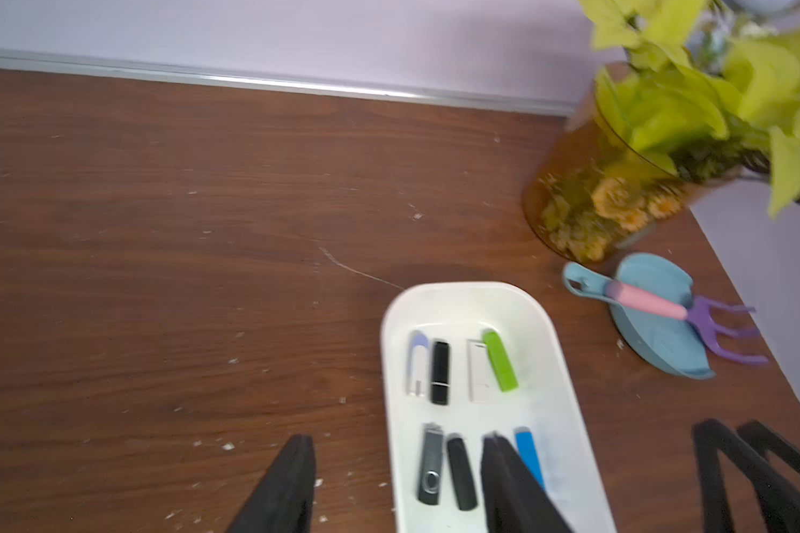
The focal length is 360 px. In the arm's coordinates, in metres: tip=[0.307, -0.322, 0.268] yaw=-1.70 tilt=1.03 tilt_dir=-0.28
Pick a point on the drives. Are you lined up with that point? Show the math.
Drives: pixel (440, 371)
Going straight down, the gripper lands at: (328, 457)
Error right in the picture ≈ 0.100 m
Error up in the picture ≈ 0.067 m
Picture right, in the arm's axes = (cos(yaw), sin(yaw)) = (cos(-1.70), sin(-1.70)) = (-0.129, -0.992)
Picture up, in the arm's axes = (-sin(yaw), cos(yaw)) = (0.992, -0.129)
Move = error right × picture right + error up × picture up = 0.100 × (-0.129, -0.992) + 0.067 × (0.992, -0.129) = (0.054, -0.108) m
Target = tip + move = (0.307, -0.322) + (0.054, -0.108) = (0.361, -0.430) m
Length of the move = √(0.054² + (-0.108)²) = 0.121 m
Lined up (within 0.02 m)? 0.121 ≥ 0.02, so no
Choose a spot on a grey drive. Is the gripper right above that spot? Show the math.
Grey drive: pixel (432, 464)
Going straight down, the gripper lands at: (328, 457)
Error right in the picture ≈ 0.089 m
Error up in the picture ≈ -0.005 m
Picture right, in the arm's axes = (cos(yaw), sin(yaw)) = (cos(-1.70), sin(-1.70)) = (-0.129, -0.992)
Picture up, in the arm's axes = (-sin(yaw), cos(yaw)) = (0.992, -0.129)
Move = error right × picture right + error up × picture up = 0.089 × (-0.129, -0.992) + (-0.005) × (0.992, -0.129) = (-0.016, -0.088) m
Target = tip + move = (0.307, -0.322) + (-0.016, -0.088) = (0.291, -0.410) m
Length of the move = √((-0.016)² + (-0.088)²) = 0.089 m
Lined up (within 0.02 m)? 0.089 ≥ 0.02, so no
